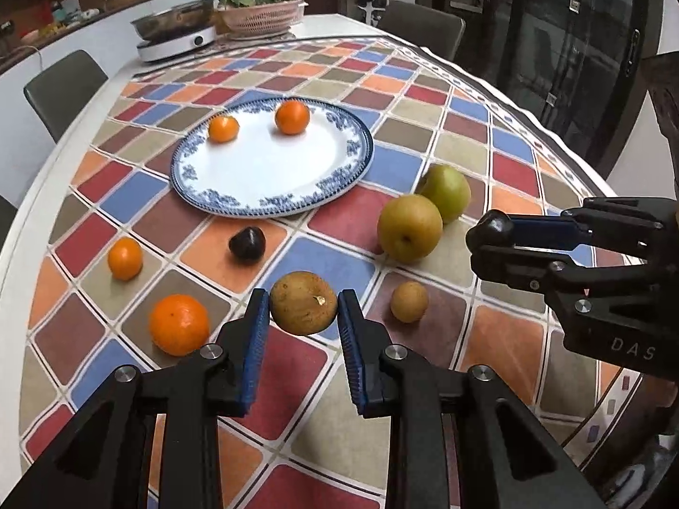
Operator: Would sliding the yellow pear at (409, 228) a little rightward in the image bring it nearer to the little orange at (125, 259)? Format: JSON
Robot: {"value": "no"}
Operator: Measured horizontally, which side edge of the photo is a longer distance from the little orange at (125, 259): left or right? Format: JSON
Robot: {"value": "right"}
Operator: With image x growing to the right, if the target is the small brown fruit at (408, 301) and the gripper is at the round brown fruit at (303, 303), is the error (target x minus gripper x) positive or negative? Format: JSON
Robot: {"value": "positive"}
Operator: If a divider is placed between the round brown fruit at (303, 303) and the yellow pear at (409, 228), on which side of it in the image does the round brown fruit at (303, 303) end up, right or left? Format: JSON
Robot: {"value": "left"}
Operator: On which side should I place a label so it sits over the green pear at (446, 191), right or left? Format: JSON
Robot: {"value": "right"}
